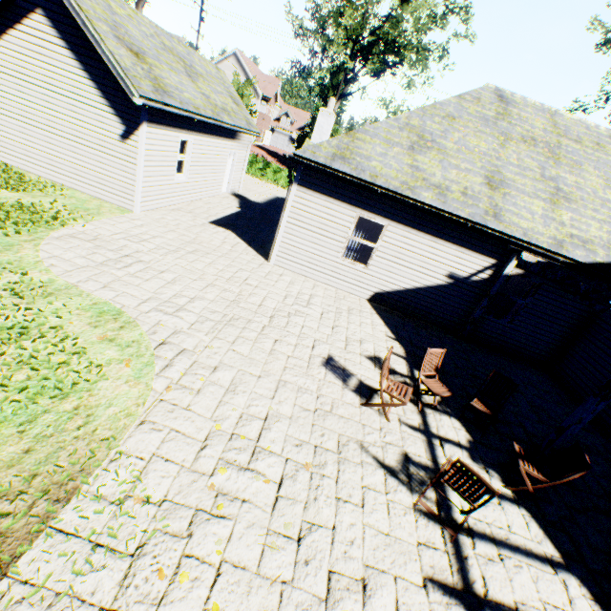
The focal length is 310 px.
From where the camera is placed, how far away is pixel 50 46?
867 centimetres

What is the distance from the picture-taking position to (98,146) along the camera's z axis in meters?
9.62

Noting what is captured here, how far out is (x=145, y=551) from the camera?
2932 millimetres

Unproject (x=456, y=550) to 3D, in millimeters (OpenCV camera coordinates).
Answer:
(1947, 3151, 3932)

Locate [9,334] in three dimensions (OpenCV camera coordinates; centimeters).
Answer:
(-439, 43, 453)

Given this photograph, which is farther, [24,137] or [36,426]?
[24,137]

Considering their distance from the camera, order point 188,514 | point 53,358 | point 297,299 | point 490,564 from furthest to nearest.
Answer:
1. point 297,299
2. point 53,358
3. point 490,564
4. point 188,514

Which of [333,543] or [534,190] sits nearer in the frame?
[333,543]

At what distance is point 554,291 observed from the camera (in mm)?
9305

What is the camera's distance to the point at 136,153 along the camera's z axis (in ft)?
31.3

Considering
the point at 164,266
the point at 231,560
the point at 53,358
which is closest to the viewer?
the point at 231,560

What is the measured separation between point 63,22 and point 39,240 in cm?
644

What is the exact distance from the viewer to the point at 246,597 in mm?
2885

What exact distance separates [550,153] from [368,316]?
8539 millimetres

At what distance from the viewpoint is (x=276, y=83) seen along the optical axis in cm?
5369

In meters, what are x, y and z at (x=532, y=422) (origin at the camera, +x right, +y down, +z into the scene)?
(5.30, 2.73, 7.14)

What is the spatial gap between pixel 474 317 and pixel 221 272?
8005 mm

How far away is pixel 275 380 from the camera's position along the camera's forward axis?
554 cm

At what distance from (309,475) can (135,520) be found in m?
2.08

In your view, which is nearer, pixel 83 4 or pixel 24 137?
pixel 83 4

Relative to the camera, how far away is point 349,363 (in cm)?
679

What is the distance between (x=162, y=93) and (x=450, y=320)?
38.3ft

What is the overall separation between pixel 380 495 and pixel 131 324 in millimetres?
4998
